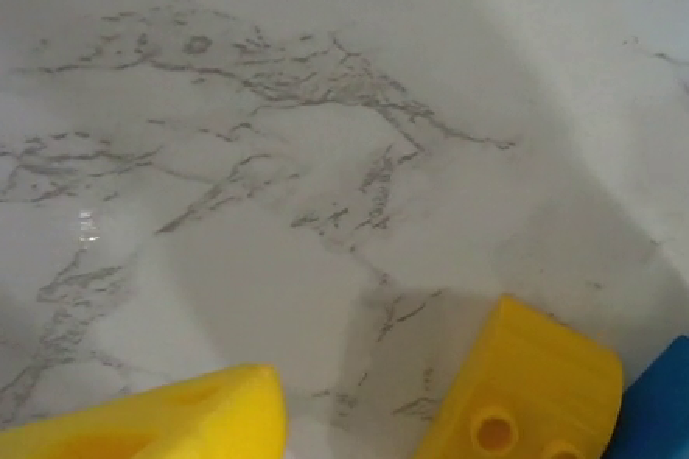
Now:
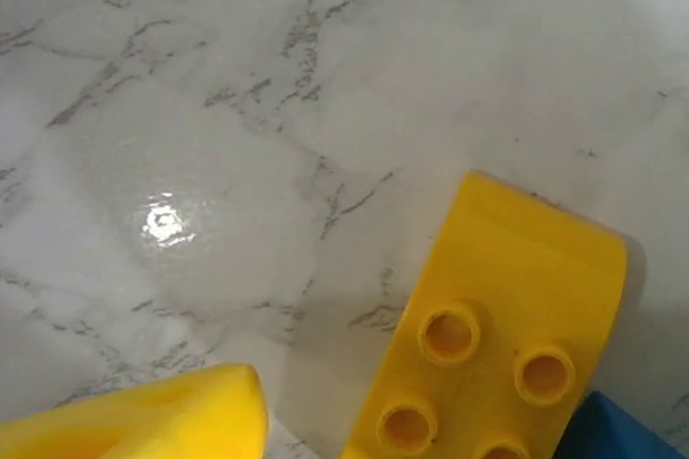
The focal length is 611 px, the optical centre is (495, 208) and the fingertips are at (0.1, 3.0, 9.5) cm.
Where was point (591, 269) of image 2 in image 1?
[599, 382]
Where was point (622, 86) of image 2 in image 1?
[625, 234]
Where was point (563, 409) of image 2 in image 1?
out of view
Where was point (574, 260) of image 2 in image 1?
[586, 375]
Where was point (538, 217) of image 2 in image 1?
[557, 337]
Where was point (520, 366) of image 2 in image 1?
out of view
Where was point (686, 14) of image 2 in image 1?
[677, 183]
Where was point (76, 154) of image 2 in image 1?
[177, 258]
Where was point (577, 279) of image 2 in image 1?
[588, 390]
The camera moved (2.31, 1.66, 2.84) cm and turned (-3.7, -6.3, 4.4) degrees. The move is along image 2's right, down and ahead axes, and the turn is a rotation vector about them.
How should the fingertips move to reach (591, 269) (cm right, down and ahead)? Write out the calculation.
In image 1: (599, 382)
Lens distortion: small
Corrected for the turn = (599, 382) rotated by (3.7, 6.3, -4.4) degrees = (679, 333)
Shift in x = 679 − 591 = 88 px
Pixels from centre = 679 − 495 = 184 px
Depth = (focal length × move right − pixels from centre × move ahead) ÷ shift = (611 × 2.31 − 184 × 2.84) ÷ 88 = (1411.41 − 522.56) ÷ 88 = 888.85 ÷ 88 = 10.1 cm
Right of the camera = (x − centre x) × depth ÷ focal length = (591 − 495) × 10.1 ÷ 611 = 1.6 cm
Down from the camera = (y − centre y) × depth ÷ focal length = (269 − 208) × 10.1 ÷ 611 = 1.0 cm
From the fingertips = (right, down, depth) − fingertips = (1.6, 1.0, 10.1) − (0.1, 3.0, 9.5) = (1.5, -2.0, 0.6) cm
Would the fingertips close on that exact spot? maybe
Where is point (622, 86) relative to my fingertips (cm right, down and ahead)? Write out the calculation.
In image 1: (625, 234)
Lens distortion: small
Corrected for the turn = (625, 234) rotated by (3.7, 6.3, -4.4) degrees = (697, 182)
Shift in y = 182 − 86 = 96 px
Pixels from centre = 182 − 208 = -26 px
Depth = (focal length × move down − pixels from centre × move ahead) ÷ shift = (611 × 1.66 − (-26) × 2.84) ÷ 96 = (1014.26 − (-73.84)) ÷ 96 = 1088.1 ÷ 96 = 11.3 cm
Right of the camera = (x − centre x) × depth ÷ focal length = (622 − 495) × 11.3 ÷ 611 = 2.3 cm
Down from the camera = (y − centre y) × depth ÷ focal length = (86 − 208) × 11.3 ÷ 611 = -2.3 cm
From the fingertips = (right, down, depth) − fingertips = (2.3, -2.3, 11.3) − (0.1, 3.0, 9.5) = (2.2, -5.3, 1.8) cm
Would the fingertips close on that exact spot? no
